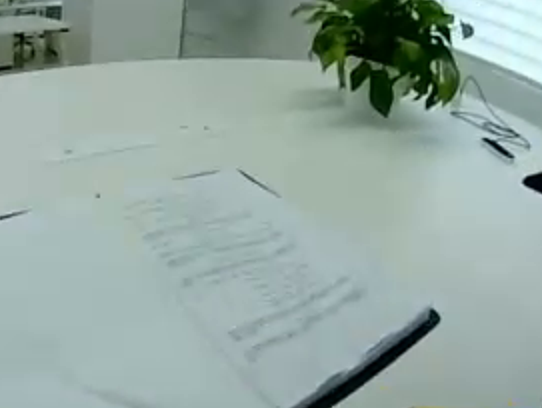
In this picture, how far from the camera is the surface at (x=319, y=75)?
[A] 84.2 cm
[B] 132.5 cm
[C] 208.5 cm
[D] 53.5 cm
B
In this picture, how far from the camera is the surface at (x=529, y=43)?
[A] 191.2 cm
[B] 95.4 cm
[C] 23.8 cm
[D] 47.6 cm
A
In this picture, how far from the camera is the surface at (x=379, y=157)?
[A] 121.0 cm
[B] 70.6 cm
B
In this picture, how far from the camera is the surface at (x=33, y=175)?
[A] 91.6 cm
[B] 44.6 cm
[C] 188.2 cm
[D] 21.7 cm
B
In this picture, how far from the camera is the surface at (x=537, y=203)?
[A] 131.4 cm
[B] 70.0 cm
B
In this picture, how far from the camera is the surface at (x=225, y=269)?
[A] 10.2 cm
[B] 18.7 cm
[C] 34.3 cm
C
